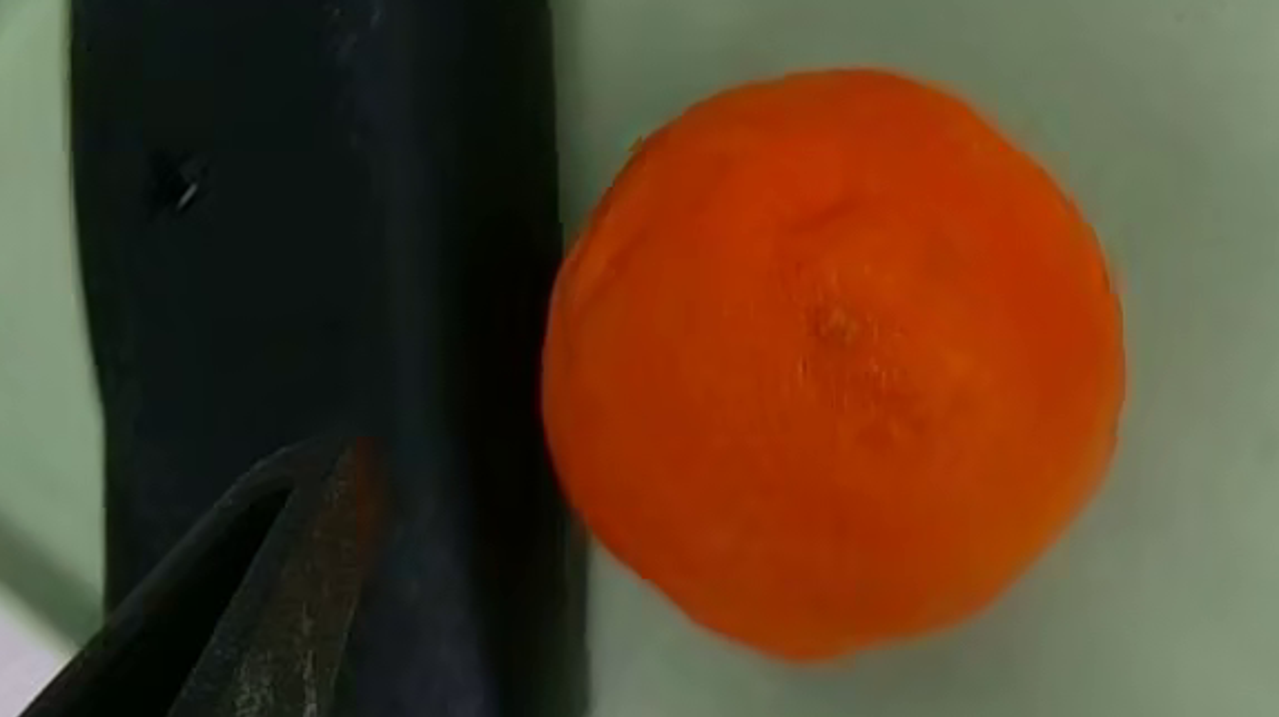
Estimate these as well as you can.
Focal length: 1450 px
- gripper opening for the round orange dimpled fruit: 6.5 centimetres
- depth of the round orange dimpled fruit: 15.3 centimetres
